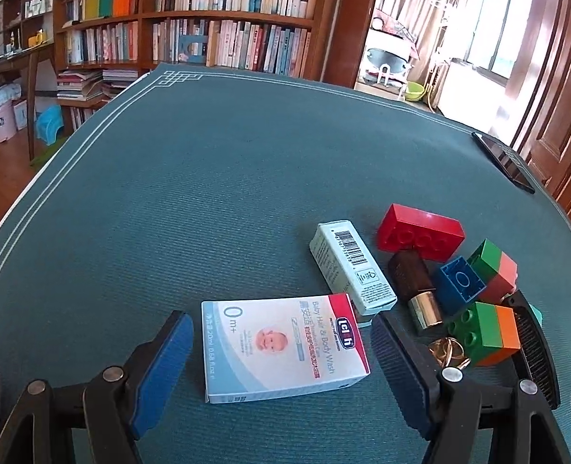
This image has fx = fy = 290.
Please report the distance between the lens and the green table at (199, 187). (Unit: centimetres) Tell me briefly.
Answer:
Maybe 22.2cm.
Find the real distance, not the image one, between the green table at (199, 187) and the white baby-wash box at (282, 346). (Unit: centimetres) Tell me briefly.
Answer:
My estimate is 14.8cm.
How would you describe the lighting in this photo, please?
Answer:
Bright, with daylight from a window.
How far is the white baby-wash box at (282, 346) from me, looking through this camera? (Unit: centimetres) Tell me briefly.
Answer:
The camera is 12.1cm from the white baby-wash box at (282, 346).
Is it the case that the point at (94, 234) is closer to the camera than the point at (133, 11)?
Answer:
yes
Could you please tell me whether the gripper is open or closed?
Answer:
It looks open.
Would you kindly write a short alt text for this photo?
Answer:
A robot gripper reaches towards a white box with a baby's face on it, beside colourful blocks and other small items on a dark teal surface.
